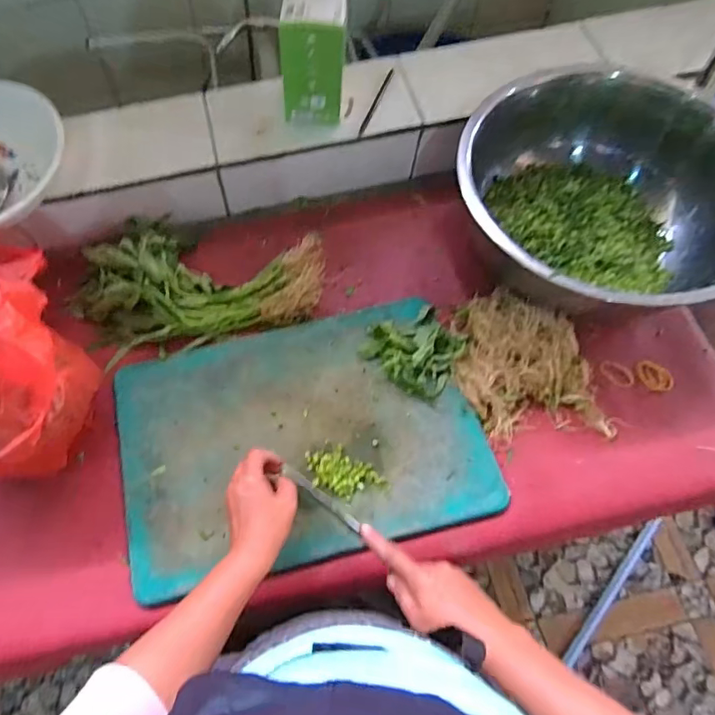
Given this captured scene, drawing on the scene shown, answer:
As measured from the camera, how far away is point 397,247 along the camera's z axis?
778 millimetres

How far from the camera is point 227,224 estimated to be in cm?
79.6

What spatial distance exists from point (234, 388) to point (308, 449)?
0.422ft

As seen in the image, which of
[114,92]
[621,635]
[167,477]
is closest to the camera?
[167,477]

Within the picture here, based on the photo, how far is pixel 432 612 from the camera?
50.6 centimetres

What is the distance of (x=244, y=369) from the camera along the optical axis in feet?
2.245

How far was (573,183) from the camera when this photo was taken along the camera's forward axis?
81.6 centimetres

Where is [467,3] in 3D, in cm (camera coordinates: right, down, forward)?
(33.2, -112.1, 166.2)

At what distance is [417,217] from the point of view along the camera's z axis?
0.790m

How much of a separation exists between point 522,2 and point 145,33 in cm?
120.1

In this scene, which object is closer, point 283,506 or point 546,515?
point 283,506

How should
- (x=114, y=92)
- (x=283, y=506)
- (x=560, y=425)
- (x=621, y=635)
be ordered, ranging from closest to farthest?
(x=283, y=506) < (x=560, y=425) < (x=621, y=635) < (x=114, y=92)

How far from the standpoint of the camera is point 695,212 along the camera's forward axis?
725 mm

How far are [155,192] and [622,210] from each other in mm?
673

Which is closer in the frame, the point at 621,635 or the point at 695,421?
the point at 695,421

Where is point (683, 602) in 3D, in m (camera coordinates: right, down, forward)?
(0.730, 0.557, 1.314)

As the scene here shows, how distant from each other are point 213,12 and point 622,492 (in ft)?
5.244

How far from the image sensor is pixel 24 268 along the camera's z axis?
612mm

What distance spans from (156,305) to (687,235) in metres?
0.716

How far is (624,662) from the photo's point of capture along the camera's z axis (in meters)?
1.259

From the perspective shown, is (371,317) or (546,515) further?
(371,317)

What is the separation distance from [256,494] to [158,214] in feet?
1.541

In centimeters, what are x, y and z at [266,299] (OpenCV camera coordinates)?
(-13.2, -8.2, 71.1)
